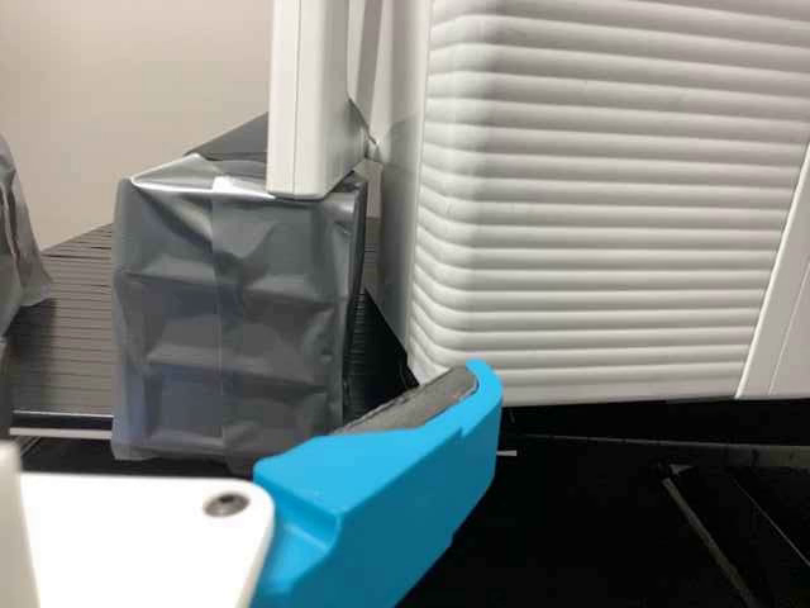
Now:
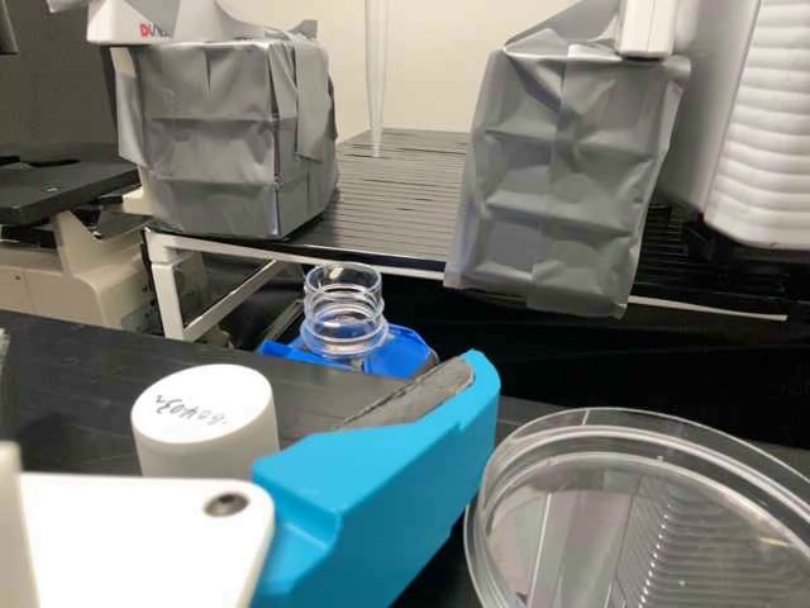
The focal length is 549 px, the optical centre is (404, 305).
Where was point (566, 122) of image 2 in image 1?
[224, 265]
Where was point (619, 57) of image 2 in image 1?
[272, 196]
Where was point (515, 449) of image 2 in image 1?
out of view
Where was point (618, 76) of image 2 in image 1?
[276, 215]
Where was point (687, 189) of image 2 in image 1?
[395, 323]
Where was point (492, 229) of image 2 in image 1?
[162, 390]
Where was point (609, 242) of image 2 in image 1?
[304, 399]
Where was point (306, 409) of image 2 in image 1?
out of view
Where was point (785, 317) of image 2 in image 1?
[515, 452]
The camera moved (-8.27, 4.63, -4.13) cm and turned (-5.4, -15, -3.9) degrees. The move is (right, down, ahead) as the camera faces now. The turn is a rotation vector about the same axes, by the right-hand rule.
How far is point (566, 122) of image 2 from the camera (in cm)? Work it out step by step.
Same point in image 1: (224, 265)
Lens distortion: small
Without the rotation = (224, 265) rotated by (5.4, 15, 3.9) degrees = (377, 208)
Parallax in x = 377 - 566 = -189 px
Pixels from centre = 377 - 404 = -27 px
Depth = (focal length * move right - pixels from centre * move ahead) / parallax = (549 * (-8.27) - (-27) * (-4.13)) / (-189) = (-4540.23 - 111.51) / (-189) = -4651.74 / (-189) = 24.6 cm
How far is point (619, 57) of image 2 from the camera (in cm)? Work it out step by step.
Same point in image 1: (272, 196)
Lens distortion: small
Without the rotation = (272, 196) rotated by (5.4, 15, 3.9) degrees = (426, 141)
Parallax in x = 426 - 619 = -193 px
Pixels from centre = 426 - 404 = 22 px
Depth = (focal length * move right - pixels from centre * move ahead) / parallax = (549 * (-8.27) - 22 * (-4.13)) / (-193) = (-4540.23 - (-90.86)) / (-193) = -4449.37 / (-193) = 23.1 cm
